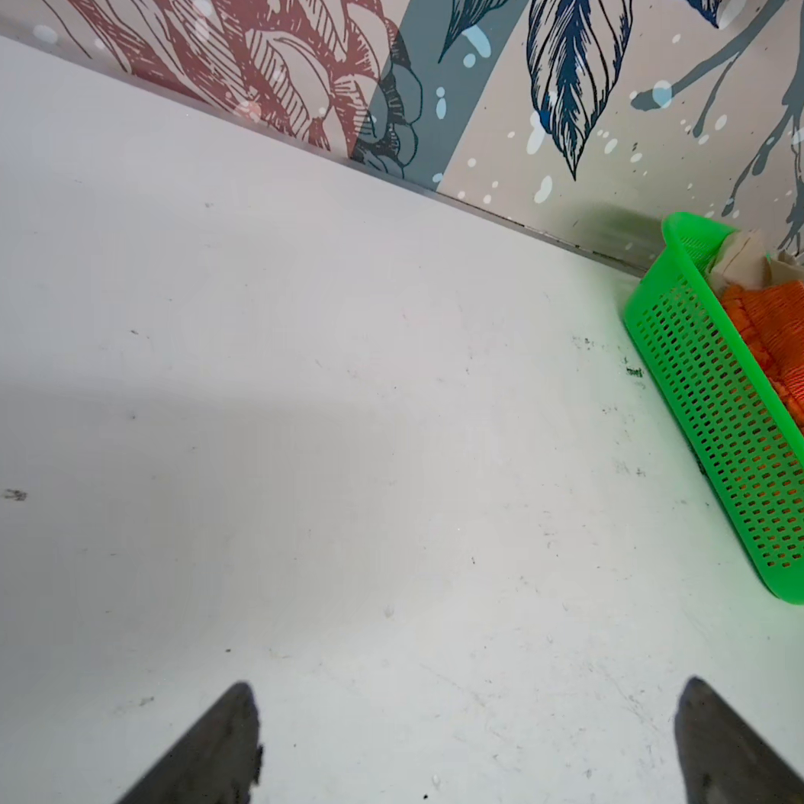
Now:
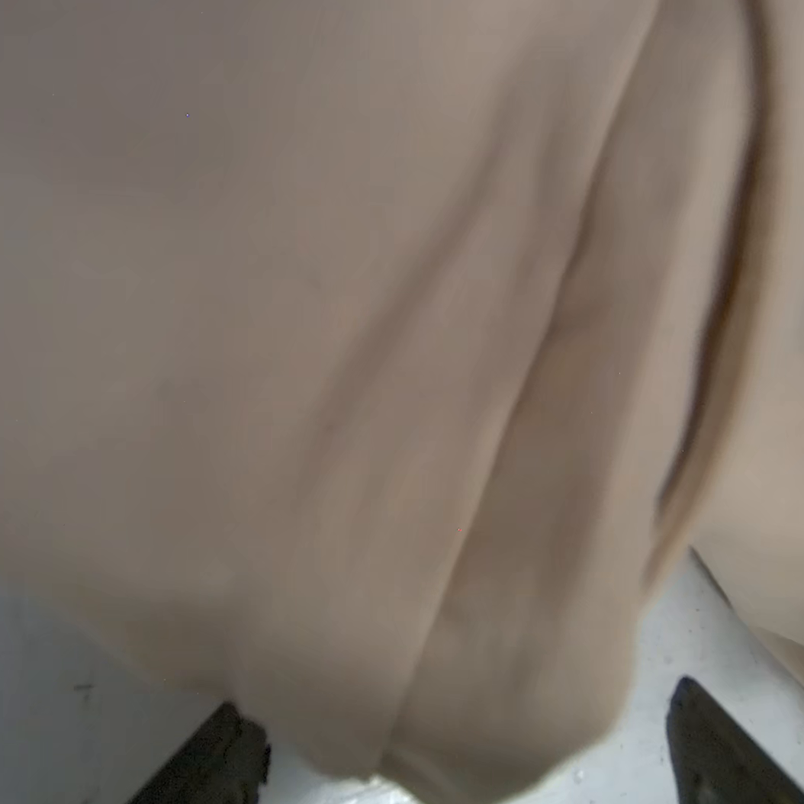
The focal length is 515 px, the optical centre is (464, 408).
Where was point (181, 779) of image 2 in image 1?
on the gripper
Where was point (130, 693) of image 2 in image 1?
out of view
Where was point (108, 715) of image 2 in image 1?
out of view
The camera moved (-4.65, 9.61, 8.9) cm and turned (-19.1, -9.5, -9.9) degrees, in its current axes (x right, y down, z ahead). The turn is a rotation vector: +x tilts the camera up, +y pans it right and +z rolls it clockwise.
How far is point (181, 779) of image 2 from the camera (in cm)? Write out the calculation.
In image 1: it moves with the camera, so can't triangulate
Estimated depth ≈ 7.0 cm
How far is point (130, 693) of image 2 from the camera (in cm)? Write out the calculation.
In image 1: out of view, so can't triangulate
Estimated depth ≈ 10.0 cm
